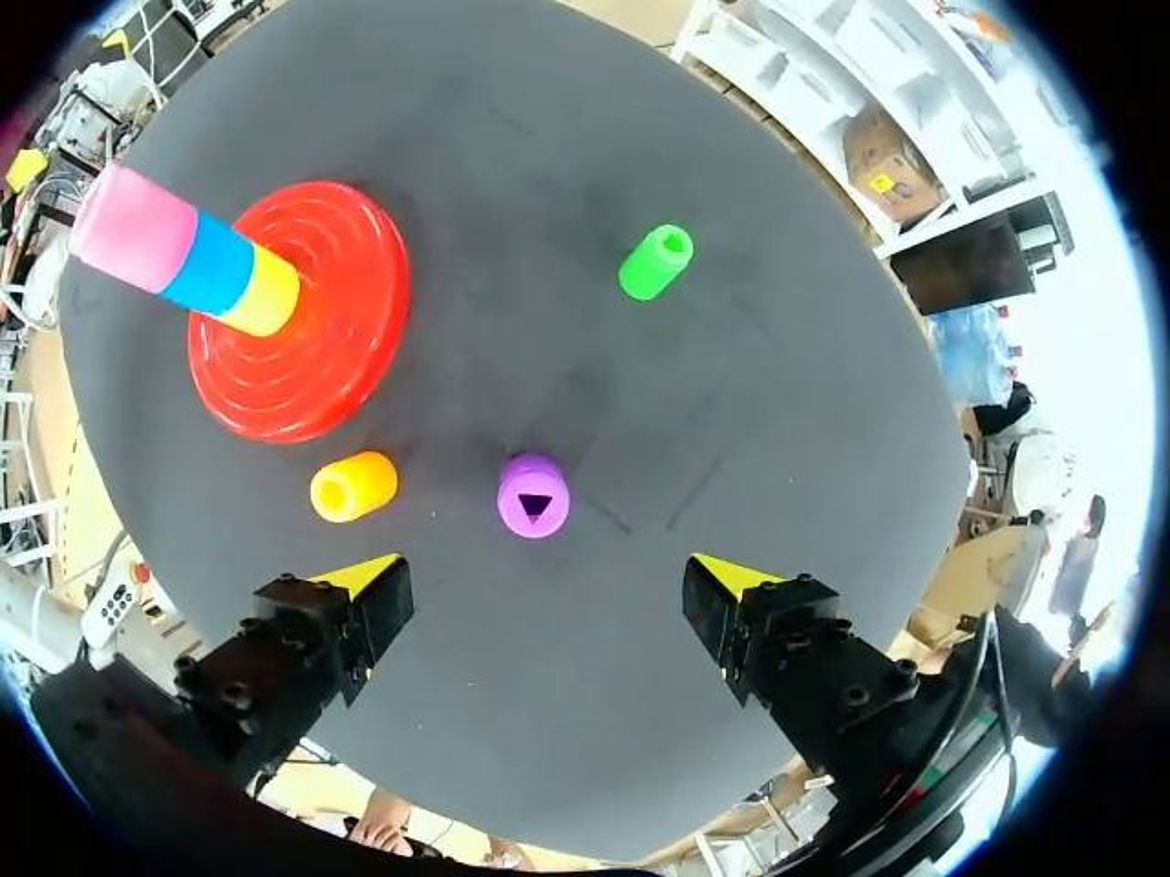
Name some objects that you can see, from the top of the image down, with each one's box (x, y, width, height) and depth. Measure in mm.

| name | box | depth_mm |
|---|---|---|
| red round plate | [188, 181, 222, 263] | 177 |
| green cylinder | [620, 225, 75, 76] | 170 |
| yellow cylinder | [218, 245, 82, 93] | 150 |
| yellow cylinder | [311, 451, 88, 72] | 155 |
| purple cylinder | [497, 453, 73, 86] | 169 |

